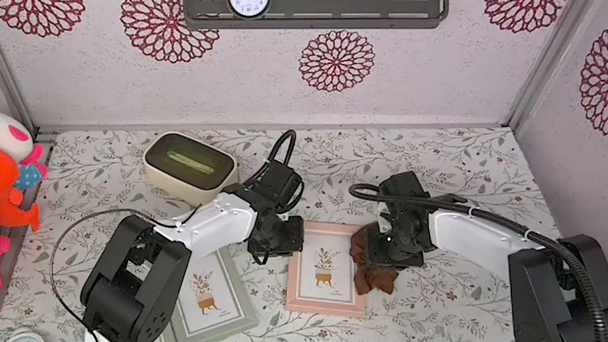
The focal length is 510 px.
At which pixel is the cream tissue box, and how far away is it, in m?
(177, 168), 1.079 m
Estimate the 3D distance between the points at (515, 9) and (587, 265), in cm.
71.3
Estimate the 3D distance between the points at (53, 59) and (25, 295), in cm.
50.8
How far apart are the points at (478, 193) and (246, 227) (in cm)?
64.6
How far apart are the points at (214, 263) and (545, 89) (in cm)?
84.3
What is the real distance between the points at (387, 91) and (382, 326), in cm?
56.6
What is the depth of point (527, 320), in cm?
52.9
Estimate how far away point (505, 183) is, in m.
1.139
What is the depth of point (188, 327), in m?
0.909
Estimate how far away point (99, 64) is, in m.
1.140
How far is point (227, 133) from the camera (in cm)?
123.4
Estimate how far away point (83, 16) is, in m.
1.048
